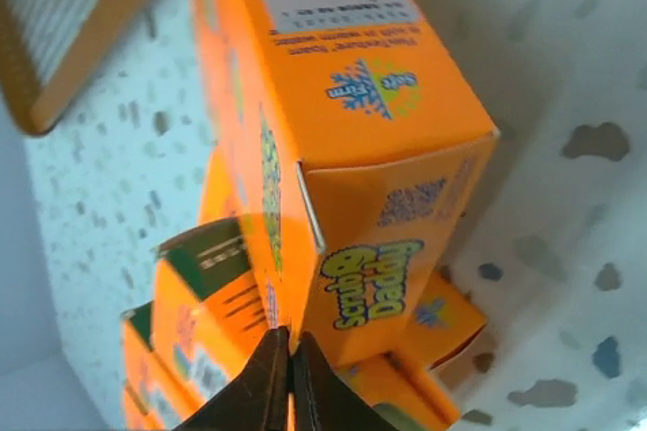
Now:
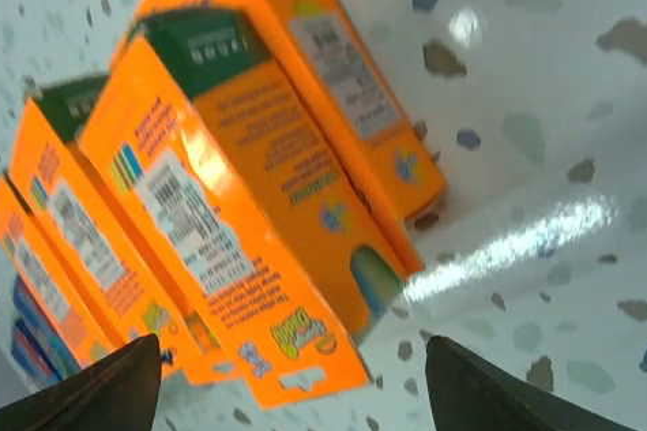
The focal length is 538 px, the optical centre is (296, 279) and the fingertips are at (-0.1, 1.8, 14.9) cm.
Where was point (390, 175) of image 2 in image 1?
[411, 324]
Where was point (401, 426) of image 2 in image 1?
out of view
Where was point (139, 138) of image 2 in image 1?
[181, 336]
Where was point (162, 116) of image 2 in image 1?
[187, 317]
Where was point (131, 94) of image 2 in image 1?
[169, 302]
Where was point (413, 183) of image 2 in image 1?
[440, 326]
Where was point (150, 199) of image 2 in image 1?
[201, 386]
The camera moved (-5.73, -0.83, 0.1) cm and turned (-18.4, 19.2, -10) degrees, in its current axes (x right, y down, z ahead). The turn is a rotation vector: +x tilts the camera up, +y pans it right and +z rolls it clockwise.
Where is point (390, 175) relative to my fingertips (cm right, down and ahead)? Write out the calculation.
In image 1: (411, 324)
Lens distortion: small
Corrected for the turn = (411, 324) rotated by (18.4, -19.2, 10) degrees = (234, 152)
Disparity in x = 234 − 390 = -156 px
Pixels from centre = 234 − 296 = -62 px
Depth = (focal length × move right − pixels from centre × move ahead) / disparity = (538 × (-5.73) − (-62) × 0.1) / (-156) = (-3082.74 − (-6.2)) / (-156) = -3076.54 / (-156) = 19.7 cm
Right of the camera = (x − centre x) × depth / focal length = (390 − 296) × 19.7 / 538 = 3.4 cm
Down from the camera = (y − centre y) × depth / focal length = (175 − 279) × 19.7 / 538 = -3.8 cm
Offset = (right, down, depth) − fingertips = (3.4, -3.8, 19.7) − (-0.1, 1.8, 14.9) = (3.5, -5.6, 4.8) cm
Would closing now pinch that exact spot? no
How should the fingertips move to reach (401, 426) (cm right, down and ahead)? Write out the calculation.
In image 1: out of view, so can't triangulate
Estimated depth ≈ 30.7 cm
Right of the camera = (x − centre x) × depth / focal length = (401 − 296) × 30.7 / 538 = 6.0 cm
Down from the camera = (y − centre y) × depth / focal length = (426 − 279) × 30.7 / 538 = 8.4 cm
Offset = (right, down, depth) − fingertips = (6.0, 8.4, 30.7) − (-0.1, 1.8, 14.9) = (6.1, 6.6, 15.8) cm
Would closing now pinch that exact spot? no
